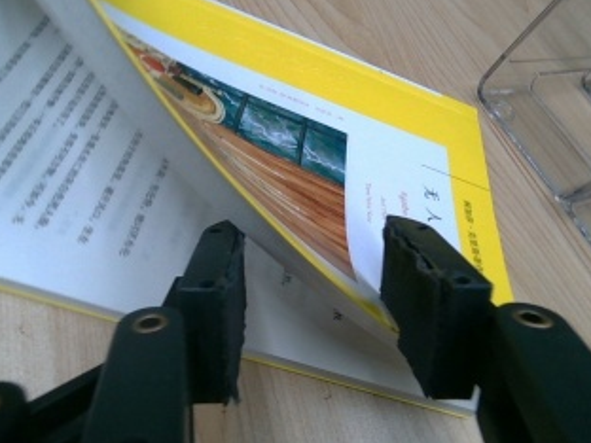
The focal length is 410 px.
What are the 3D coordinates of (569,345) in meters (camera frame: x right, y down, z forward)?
(0.040, 0.018, 0.062)

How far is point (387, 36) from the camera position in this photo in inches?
9.56

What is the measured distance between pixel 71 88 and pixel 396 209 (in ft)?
0.46

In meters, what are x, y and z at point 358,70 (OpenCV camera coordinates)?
(0.033, -0.079, 0.218)

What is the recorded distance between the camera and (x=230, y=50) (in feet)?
0.63

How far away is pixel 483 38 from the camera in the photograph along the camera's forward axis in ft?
0.90

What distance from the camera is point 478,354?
0.08m

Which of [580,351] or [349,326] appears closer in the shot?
[580,351]

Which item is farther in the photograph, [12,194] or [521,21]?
[521,21]

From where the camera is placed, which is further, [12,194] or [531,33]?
[531,33]

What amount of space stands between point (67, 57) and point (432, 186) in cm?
16.7

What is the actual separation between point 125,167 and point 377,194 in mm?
102

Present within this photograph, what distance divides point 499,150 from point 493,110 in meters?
0.03

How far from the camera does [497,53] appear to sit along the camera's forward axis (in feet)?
0.89

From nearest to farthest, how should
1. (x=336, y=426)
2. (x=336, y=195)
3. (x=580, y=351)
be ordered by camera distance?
(x=580, y=351) < (x=336, y=426) < (x=336, y=195)

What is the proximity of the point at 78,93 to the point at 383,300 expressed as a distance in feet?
0.46

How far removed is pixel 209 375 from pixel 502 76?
235 millimetres

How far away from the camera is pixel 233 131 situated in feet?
0.55

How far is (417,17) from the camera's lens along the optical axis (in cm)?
26.3

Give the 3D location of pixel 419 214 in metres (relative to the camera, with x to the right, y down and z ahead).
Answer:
(0.054, -0.003, 0.181)

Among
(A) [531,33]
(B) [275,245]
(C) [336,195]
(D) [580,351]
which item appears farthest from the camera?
(A) [531,33]

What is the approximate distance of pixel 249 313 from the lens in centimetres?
13.9

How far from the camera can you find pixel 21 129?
14.4 centimetres
